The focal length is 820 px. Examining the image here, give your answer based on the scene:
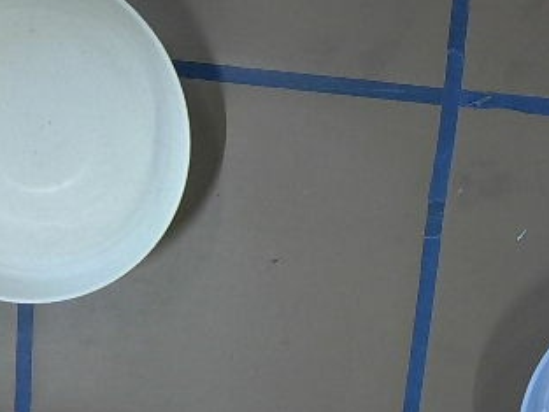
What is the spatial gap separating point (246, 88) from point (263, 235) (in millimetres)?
89

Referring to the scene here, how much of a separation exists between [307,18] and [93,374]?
26.0 centimetres

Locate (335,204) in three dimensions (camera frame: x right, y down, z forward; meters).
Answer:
(0.037, -0.001, 0.489)

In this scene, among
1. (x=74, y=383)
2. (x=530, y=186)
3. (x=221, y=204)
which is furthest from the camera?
(x=74, y=383)

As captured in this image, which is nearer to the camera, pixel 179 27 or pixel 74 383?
pixel 179 27

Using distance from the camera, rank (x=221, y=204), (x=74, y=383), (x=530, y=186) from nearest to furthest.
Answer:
(x=530, y=186) < (x=221, y=204) < (x=74, y=383)

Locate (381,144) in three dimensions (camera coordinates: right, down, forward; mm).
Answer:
(63, -36, 478)

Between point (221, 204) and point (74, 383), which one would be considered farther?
point (74, 383)

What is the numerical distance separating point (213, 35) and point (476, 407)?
27.7 centimetres

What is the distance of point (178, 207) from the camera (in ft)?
1.654

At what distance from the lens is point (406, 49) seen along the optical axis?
1.530 feet

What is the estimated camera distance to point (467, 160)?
0.472m

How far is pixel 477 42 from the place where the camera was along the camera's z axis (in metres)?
0.459

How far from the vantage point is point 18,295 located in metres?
0.505

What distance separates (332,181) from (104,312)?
16.6 cm

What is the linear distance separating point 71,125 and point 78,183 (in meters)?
0.035

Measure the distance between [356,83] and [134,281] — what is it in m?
0.184

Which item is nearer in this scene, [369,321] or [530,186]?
[530,186]

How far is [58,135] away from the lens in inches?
19.78

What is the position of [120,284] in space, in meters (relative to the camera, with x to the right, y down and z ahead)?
(-0.095, 0.049, 0.519)

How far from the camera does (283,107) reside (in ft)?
1.585

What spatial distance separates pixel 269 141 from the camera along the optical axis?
488 mm

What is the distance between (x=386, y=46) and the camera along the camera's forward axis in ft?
1.534
